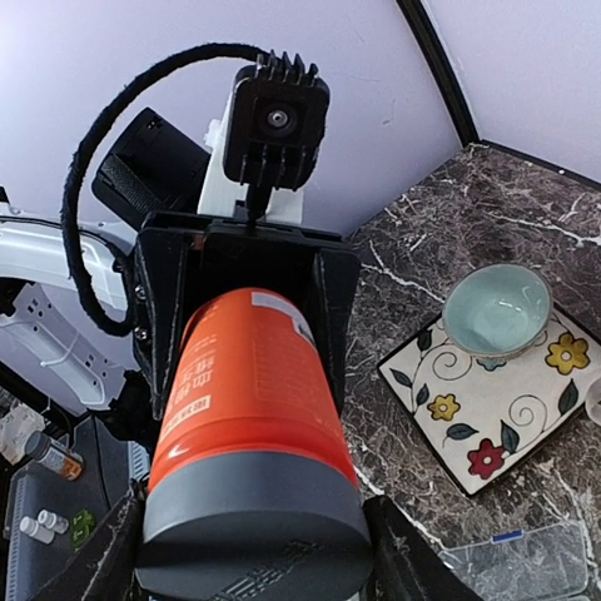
- Where does the flowered tile at (x=482, y=413) sit, left or right, with respect to the gripper? Format: JSON
- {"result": "right"}
- Along the tool's pointing axis, how far past the tip is the flowered tile at (x=482, y=413)? (in centimetres) No need to be exact. Format: JSON
- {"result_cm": 24}
